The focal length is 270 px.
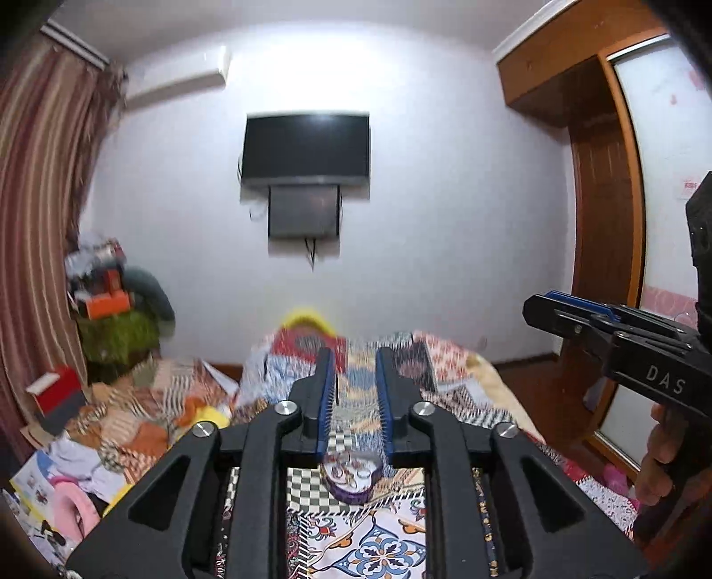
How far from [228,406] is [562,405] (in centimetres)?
193.9

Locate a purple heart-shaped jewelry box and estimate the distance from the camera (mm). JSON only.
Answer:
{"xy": [353, 478], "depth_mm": 346}

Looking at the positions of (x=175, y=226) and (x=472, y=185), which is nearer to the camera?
(x=175, y=226)

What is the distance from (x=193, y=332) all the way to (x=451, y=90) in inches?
93.96

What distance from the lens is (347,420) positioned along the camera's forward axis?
55.5 centimetres

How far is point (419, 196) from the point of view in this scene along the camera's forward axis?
1.561 m

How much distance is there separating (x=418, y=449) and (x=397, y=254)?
157.9 centimetres

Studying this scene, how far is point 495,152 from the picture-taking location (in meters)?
1.556

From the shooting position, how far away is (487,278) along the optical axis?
5.610ft

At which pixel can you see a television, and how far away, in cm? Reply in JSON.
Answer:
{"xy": [306, 149], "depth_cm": 137.3}

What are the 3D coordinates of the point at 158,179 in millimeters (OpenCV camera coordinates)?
(-1292, -696, 1335)

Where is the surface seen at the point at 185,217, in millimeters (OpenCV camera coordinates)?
(-1052, -426, 1411)

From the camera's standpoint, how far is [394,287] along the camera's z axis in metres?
1.647

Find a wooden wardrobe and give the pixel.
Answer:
[601,223]

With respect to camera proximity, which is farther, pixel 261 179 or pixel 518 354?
pixel 518 354

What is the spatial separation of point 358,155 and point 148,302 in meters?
1.522

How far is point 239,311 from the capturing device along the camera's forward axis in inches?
61.35

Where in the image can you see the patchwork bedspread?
(383,548)

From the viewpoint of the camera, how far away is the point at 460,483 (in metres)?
0.048

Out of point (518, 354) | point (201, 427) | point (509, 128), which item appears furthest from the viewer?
point (518, 354)

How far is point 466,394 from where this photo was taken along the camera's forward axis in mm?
717
